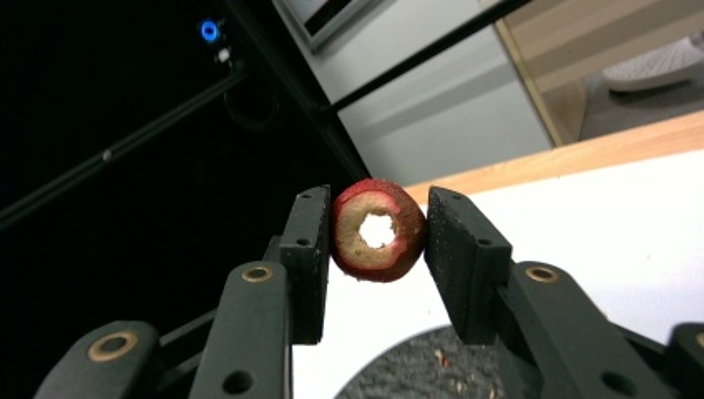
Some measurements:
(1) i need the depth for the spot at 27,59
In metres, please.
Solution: 1.047 metres
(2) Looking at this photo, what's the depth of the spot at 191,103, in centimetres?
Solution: 133.1 centimetres
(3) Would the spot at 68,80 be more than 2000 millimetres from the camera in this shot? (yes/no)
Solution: No
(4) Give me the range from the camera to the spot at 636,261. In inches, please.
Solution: 9.2 inches
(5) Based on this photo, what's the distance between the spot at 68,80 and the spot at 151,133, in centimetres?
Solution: 27.0 centimetres
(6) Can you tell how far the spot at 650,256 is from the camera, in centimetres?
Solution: 23.0 centimetres
